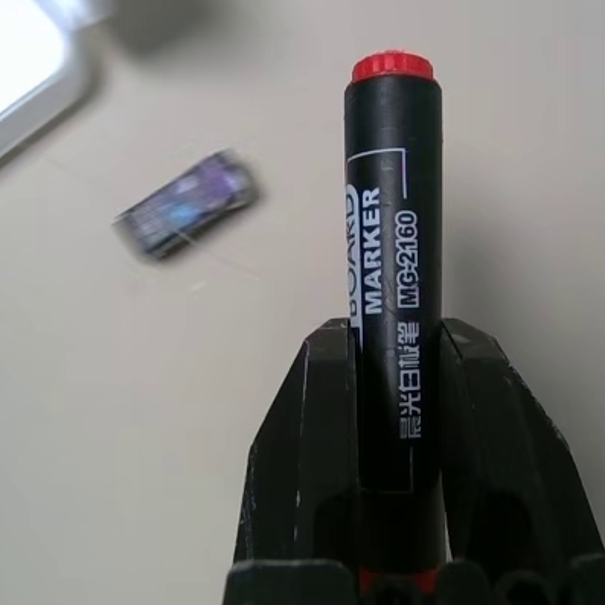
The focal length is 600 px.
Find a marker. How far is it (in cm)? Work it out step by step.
Position in the image: (392, 92)
Edges: (351, 319), (439, 318)
Span in the image = √((439 - 351)² + (319 - 318)²) = 88 px
Real span ≈ 1.6 cm
Distance = focal length · real span / span in the image = 600 · 1.6 / 88 = 10.9 cm
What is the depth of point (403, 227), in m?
0.107
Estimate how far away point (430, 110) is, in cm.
10.8
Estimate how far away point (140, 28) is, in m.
0.215
